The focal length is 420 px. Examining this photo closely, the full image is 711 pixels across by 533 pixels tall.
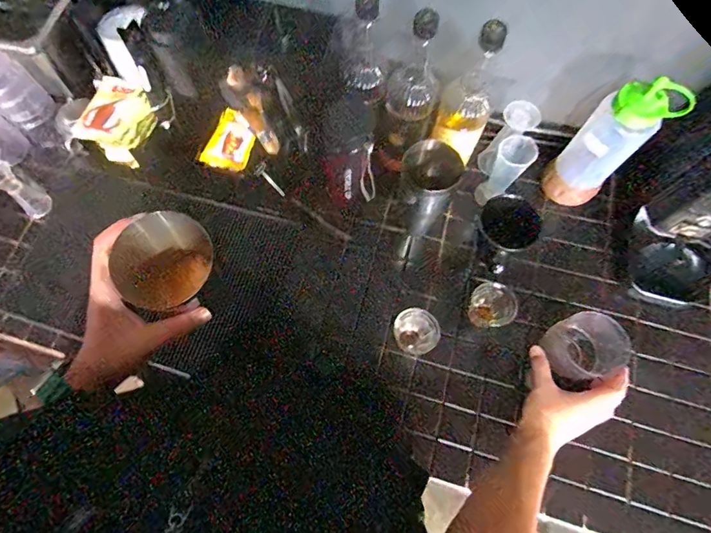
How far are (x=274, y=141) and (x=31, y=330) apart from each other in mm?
517

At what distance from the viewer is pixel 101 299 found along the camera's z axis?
34.1 centimetres

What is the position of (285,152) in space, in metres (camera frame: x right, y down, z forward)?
(-0.118, -0.187, 0.688)

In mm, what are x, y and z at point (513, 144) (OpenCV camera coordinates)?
(238, -188, 674)

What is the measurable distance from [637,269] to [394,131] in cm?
43.0

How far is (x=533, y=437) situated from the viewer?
562mm

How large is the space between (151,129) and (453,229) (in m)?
0.528

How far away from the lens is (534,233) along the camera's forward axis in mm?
658

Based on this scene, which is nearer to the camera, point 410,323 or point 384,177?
point 410,323

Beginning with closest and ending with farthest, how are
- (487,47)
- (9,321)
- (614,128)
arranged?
(487,47) → (614,128) → (9,321)

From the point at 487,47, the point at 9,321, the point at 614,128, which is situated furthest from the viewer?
the point at 9,321

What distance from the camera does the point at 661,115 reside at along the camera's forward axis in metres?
0.583

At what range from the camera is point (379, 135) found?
0.692 metres

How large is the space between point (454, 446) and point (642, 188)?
48.5cm

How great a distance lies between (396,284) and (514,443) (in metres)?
0.286

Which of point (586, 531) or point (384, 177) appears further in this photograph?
point (384, 177)

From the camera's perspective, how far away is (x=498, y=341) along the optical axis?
25.86 inches

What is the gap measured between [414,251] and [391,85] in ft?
0.865

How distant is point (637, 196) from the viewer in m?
0.700

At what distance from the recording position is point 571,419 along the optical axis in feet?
1.902

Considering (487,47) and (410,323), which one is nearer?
(487,47)

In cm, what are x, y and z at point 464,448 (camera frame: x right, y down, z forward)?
(14.9, 25.4, 60.6)

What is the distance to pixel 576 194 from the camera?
28.97 inches
